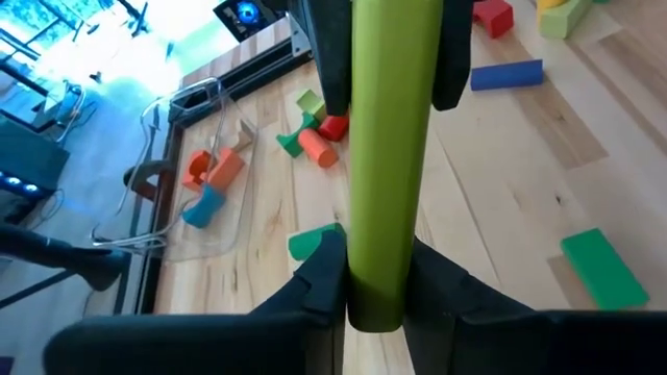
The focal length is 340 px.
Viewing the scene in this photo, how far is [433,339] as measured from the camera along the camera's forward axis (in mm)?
69

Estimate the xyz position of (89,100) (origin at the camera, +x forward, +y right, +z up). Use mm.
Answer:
(3690, -2740, 999)

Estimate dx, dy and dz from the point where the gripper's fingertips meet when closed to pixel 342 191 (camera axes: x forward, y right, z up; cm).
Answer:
(31.9, -0.3, 1.9)

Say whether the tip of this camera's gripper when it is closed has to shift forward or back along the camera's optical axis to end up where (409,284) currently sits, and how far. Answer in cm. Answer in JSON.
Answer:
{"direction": "back", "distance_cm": 2.7}

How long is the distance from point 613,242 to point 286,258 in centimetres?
32.7

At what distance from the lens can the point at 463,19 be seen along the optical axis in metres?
0.064

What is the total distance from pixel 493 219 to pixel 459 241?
3.9 cm

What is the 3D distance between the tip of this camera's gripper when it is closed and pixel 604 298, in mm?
248

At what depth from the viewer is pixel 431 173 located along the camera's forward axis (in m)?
0.383

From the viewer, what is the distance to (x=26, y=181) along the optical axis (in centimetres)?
289.6

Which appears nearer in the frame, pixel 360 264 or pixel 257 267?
pixel 360 264

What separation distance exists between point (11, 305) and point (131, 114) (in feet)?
5.651

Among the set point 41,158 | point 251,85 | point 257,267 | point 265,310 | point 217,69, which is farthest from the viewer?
point 41,158

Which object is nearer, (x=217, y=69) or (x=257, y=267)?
(x=257, y=267)

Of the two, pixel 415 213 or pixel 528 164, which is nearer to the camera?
pixel 415 213

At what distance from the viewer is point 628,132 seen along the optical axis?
1.016ft

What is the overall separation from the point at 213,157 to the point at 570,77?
479 millimetres

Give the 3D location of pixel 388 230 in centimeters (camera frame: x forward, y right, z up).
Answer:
(7.2, 1.1, -0.9)

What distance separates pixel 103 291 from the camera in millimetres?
2062

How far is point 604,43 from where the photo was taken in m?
0.362

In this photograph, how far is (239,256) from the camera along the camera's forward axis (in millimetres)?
454

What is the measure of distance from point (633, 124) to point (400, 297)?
359 mm

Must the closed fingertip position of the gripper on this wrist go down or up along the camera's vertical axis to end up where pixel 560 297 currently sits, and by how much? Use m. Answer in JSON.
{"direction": "down", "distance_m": 0.069}

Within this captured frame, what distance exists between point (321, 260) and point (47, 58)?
534.0 cm

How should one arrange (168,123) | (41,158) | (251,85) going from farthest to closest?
1. (41,158)
2. (168,123)
3. (251,85)

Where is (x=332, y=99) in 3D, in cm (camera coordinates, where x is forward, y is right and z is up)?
(6.9, -0.1, 1.9)

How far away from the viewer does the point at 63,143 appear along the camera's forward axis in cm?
342.4
